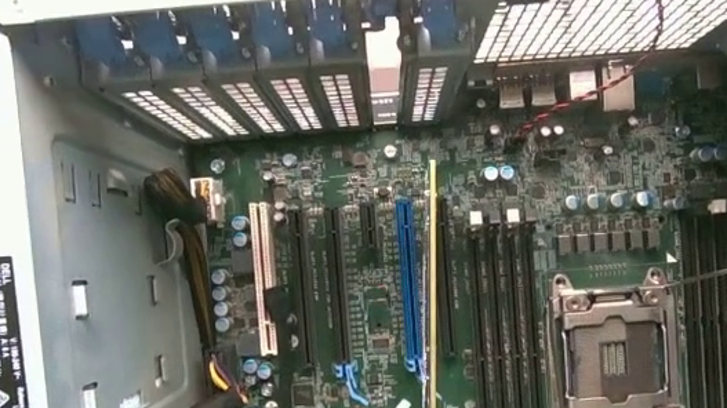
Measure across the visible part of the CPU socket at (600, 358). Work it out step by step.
Real size ≈ 7.5 cm
Opposite edges: (552, 362), (676, 353)
Size in pixels = √((676 − 552)² + (362 − 353)²) = 124 px
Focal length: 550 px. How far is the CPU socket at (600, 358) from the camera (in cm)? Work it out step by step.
Distance from the camera = focal length × real size / size in pixels = 550 × 7.5 / 124 = 33.3 cm
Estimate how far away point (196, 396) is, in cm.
29.7
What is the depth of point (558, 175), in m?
0.314
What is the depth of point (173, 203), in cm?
24.8
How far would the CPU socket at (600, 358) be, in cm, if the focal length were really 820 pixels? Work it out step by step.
Distance from the camera = focal length × real size / size in pixels = 820 × 7.5 / 124 = 49.6 cm
